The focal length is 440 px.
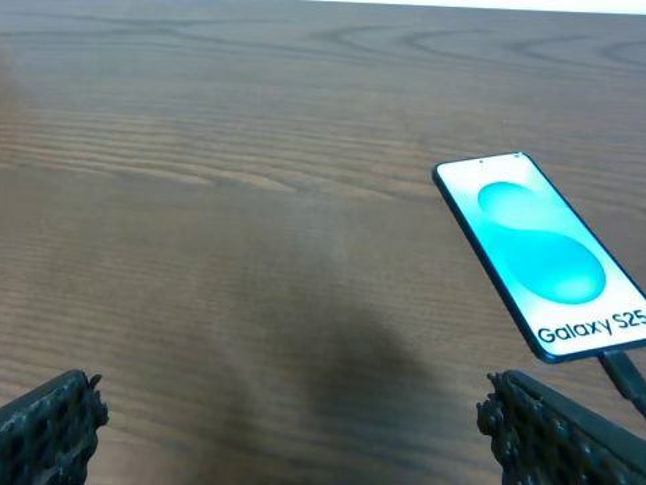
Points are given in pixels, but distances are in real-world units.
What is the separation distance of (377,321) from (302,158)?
0.15m

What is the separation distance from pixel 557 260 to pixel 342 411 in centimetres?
16.0

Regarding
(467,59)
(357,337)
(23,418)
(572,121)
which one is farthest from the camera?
(467,59)

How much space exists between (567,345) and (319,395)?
5.18 inches

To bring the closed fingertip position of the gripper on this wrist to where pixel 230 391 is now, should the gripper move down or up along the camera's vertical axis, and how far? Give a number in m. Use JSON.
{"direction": "down", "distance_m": 0.041}

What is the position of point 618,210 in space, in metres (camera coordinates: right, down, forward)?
(0.202, -0.022, 0.316)

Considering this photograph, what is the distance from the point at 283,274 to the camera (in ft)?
0.87

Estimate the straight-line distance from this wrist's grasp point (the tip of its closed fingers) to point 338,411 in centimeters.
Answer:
12.9

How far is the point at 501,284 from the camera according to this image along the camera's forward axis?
26.3 cm

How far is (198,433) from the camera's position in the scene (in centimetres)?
20.2

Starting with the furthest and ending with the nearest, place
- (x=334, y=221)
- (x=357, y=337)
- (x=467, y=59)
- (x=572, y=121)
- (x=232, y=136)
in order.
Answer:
(x=467, y=59) → (x=572, y=121) → (x=232, y=136) → (x=334, y=221) → (x=357, y=337)

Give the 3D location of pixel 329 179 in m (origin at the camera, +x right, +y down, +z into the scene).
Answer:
(0.004, -0.046, 0.323)

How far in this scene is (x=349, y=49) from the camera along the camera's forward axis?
18.06 inches

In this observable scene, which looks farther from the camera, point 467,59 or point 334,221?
point 467,59

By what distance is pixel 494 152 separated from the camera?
35.3 cm

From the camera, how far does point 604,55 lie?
466mm

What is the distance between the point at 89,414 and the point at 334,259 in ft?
0.63

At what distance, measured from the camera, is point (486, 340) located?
0.798 feet

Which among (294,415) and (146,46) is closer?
(294,415)

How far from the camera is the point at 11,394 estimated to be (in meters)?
0.21

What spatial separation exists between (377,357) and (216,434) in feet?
0.29

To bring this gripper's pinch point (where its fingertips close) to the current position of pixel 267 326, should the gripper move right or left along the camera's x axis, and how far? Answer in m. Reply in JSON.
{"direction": "left", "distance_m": 0.023}

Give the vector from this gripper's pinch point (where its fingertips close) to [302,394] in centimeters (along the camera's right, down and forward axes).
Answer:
(-0.2, 4.2, 12.3)

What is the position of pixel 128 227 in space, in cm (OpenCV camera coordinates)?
(-13.1, -1.0, 28.4)

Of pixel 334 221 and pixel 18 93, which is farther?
pixel 18 93

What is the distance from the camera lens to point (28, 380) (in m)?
0.21

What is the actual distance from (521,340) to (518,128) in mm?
205
